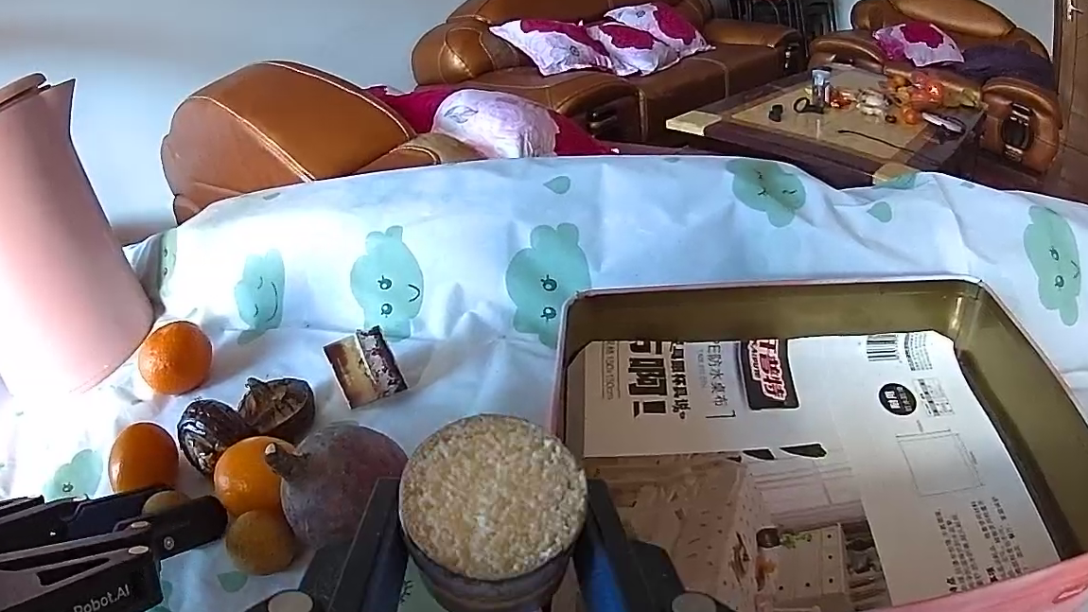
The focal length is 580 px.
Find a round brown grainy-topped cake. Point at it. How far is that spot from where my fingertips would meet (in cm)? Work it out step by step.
Where the fingertips would meet: pixel (490, 506), depth ≈ 12.9 cm
Round brown grainy-topped cake: pixel (491, 490), depth ≈ 10.0 cm
Ahead = object depth - fingertip depth = 10.0 - 12.9 = -2.9 cm
Right of the fingertips ≈ 0.0 cm
Down from the fingertips ≈ -1.1 cm
Distance = √(ahead² + right² + down²) = √((-2.9)² + 0.0² + (-1.1)²) = 3.1 cm
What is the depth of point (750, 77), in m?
2.526
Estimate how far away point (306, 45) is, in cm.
213.2
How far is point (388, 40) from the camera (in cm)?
235.4
